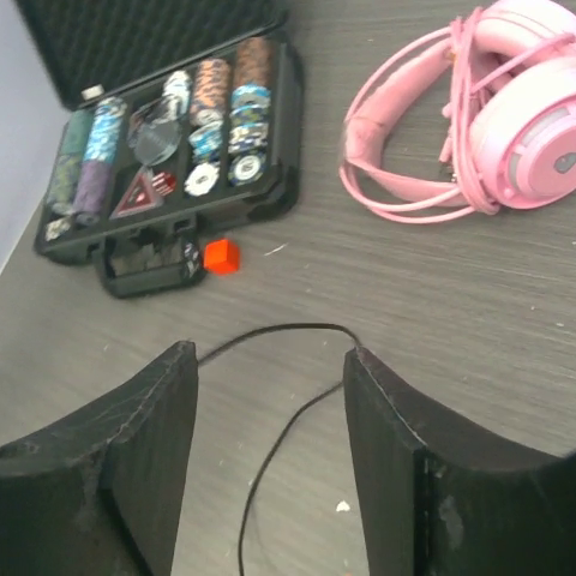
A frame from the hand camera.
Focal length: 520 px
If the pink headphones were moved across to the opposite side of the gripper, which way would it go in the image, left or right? left
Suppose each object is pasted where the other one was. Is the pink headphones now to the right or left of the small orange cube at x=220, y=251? left
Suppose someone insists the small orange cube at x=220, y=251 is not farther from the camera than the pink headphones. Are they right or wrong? wrong
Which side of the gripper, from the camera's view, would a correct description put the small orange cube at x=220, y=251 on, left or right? left
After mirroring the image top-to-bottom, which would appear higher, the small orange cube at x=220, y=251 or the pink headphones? the small orange cube
